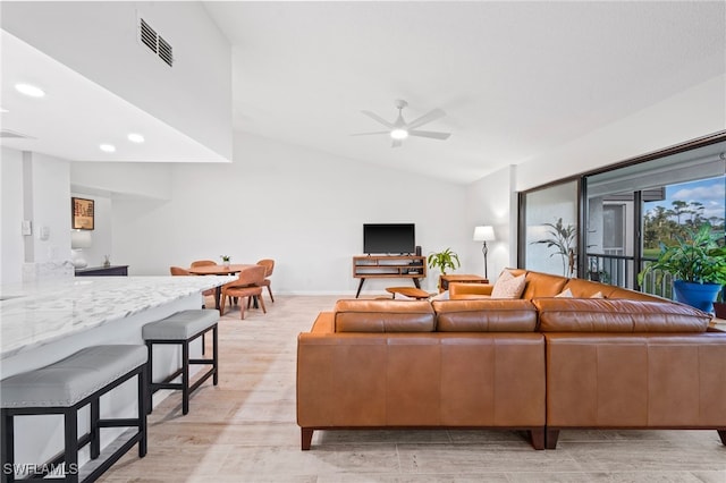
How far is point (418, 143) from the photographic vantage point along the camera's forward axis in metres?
5.27

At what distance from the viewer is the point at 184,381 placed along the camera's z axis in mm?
2338

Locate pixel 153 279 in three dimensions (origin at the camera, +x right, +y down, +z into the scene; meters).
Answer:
(-1.77, 0.32, 2.84)

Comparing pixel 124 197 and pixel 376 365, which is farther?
pixel 124 197

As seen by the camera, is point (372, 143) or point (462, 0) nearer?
point (462, 0)

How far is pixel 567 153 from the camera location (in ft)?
13.3

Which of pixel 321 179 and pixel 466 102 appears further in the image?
pixel 321 179

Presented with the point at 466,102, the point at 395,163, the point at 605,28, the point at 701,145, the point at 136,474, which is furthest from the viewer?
the point at 395,163

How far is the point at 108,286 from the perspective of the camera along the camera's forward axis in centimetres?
244

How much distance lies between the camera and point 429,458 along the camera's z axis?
1.87m

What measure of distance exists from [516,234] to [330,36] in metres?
4.03

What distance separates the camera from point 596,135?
11.6 feet

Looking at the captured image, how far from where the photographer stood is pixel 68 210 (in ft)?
10.9

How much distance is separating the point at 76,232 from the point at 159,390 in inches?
199

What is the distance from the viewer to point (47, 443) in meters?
1.60

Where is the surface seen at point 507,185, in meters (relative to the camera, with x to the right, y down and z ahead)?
(2.32, -0.90, 5.39)

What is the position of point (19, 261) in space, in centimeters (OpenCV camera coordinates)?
(-298, 17, 292)

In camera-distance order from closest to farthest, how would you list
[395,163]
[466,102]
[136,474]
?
1. [136,474]
2. [466,102]
3. [395,163]

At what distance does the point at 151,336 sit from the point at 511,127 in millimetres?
4058

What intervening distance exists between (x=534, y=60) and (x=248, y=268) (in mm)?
4516

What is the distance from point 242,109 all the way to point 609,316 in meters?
5.54

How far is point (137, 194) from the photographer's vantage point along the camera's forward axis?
625 cm

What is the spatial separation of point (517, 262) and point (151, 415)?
16.4ft
